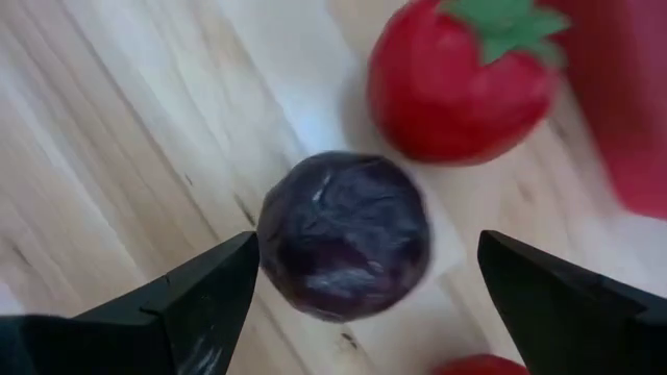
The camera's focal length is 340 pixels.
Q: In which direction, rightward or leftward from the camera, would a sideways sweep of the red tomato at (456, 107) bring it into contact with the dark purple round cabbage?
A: Leftward.
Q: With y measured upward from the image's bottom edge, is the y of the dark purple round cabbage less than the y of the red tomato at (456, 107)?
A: Yes.
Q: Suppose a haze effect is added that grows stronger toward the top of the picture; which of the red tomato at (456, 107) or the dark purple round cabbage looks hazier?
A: The red tomato.
